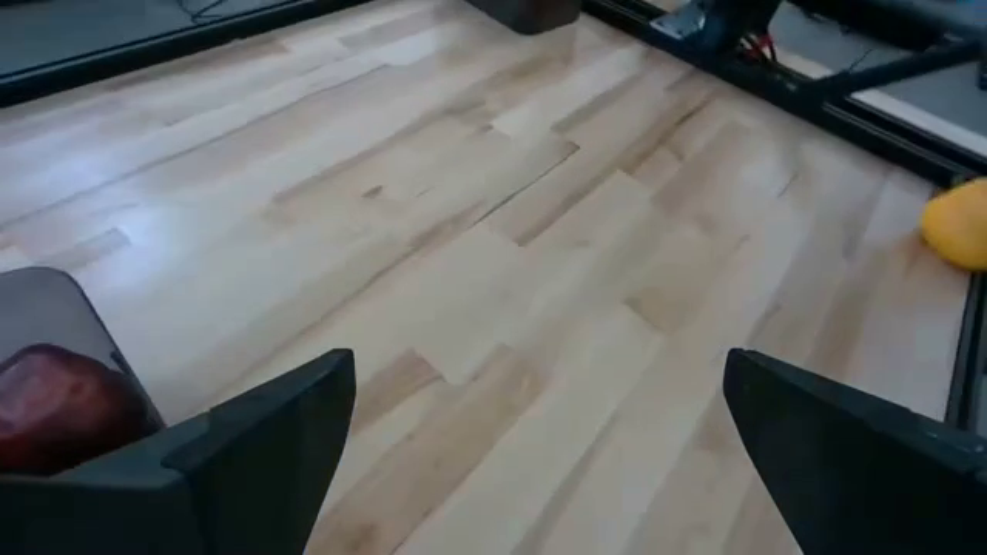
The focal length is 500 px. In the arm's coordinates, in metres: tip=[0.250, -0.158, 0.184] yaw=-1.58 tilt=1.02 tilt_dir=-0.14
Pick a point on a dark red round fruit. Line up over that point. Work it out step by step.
Dark red round fruit: at (73, 410)
Spot straight below the gripper: (441, 544)
Gap right in the image: about -0.175 m
Gap up in the image: about 0.039 m
Image right, in the arm's axes = (cos(yaw), sin(yaw)) = (cos(-1.58), sin(-1.58)) = (-0.009, -1.000)
Image up, in the arm's axes = (-sin(yaw), cos(yaw)) = (1.000, -0.009)
Move = gap right * image right + gap up * image up = -0.175 * (-0.009, -1.000) + 0.039 * (1.000, -0.009) = (0.041, 0.175) m
New position = tip + move = (0.250, -0.158) + (0.041, 0.175) = (0.291, 0.017) m
Length of the move = sqrt(0.041^2 + 0.175^2) = 0.180 m
Lined up before the move (within 0.02 m)? 0.180 >= 0.02, so no
